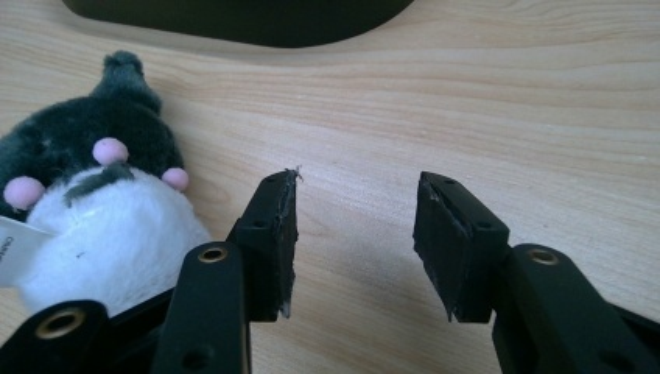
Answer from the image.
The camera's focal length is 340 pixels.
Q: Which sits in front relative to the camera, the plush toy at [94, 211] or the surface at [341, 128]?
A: The plush toy at [94, 211]
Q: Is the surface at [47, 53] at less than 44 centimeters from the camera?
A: Yep
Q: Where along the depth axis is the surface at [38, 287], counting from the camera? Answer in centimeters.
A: Around 8.7 centimeters
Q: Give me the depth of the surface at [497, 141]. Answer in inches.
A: Around 5.6 inches
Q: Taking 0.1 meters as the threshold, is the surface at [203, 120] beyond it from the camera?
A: Yep
